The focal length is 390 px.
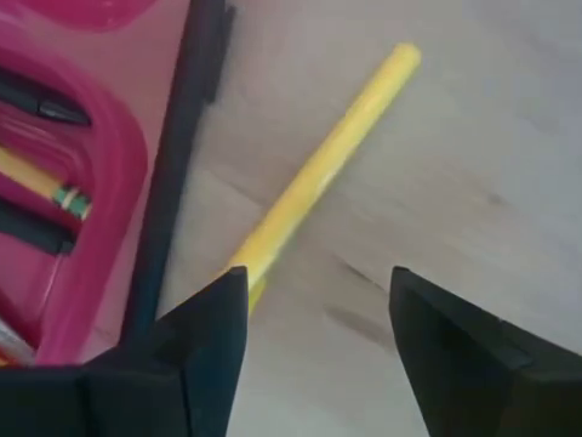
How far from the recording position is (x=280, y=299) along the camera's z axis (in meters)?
0.134

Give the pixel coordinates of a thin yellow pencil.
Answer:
(323, 158)

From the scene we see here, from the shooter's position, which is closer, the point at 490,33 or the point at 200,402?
the point at 200,402

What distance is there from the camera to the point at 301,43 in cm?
12.4

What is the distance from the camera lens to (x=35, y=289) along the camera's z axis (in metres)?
0.126

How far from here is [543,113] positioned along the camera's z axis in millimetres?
124

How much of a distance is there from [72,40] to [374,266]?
4.70 inches

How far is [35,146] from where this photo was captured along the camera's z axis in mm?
123

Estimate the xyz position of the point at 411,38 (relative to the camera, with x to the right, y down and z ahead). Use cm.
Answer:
(3.7, -5.6, 12.2)

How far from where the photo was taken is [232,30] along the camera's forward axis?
0.124 meters

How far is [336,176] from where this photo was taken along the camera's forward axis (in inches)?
5.06

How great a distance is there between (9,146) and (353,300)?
120 mm

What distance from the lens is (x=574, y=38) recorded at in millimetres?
120

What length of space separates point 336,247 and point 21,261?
0.335ft

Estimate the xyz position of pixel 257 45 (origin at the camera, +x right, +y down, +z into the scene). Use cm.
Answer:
(-1.1, -5.4, 12.4)

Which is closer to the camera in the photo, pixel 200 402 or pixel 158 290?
pixel 200 402

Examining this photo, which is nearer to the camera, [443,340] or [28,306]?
[443,340]

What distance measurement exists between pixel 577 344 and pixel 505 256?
0.129ft
